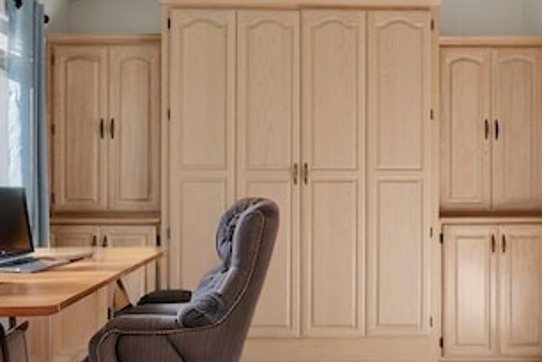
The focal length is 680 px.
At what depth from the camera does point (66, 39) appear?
444 centimetres

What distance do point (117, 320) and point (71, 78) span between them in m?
2.56

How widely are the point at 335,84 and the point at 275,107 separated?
390 mm

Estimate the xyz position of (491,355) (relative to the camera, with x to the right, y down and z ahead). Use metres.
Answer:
(1.37, 1.08, 4.12)

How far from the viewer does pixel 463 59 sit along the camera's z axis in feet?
14.1

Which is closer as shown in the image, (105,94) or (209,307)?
(209,307)

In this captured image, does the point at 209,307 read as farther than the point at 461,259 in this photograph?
No

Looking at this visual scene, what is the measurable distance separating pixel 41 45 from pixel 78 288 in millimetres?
2539

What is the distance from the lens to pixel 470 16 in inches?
190

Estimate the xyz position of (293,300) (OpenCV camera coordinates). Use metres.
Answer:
(0.14, 0.73, 4.11)

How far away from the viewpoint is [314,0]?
13.5ft

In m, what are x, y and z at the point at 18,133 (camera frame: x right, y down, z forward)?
(-1.44, -0.27, 3.98)

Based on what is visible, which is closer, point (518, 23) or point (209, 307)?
point (209, 307)

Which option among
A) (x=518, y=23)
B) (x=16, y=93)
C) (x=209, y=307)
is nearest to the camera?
(x=209, y=307)

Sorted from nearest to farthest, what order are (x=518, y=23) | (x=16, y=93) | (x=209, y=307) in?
1. (x=209, y=307)
2. (x=16, y=93)
3. (x=518, y=23)

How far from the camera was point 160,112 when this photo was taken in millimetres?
4392

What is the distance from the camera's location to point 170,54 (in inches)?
164

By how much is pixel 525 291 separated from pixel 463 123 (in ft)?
3.68

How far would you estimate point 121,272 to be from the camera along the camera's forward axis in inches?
99.7

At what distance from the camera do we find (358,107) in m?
4.13

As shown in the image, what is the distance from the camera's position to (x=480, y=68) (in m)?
4.31

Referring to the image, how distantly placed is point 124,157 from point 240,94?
0.87 metres

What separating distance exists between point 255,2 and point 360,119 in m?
0.94
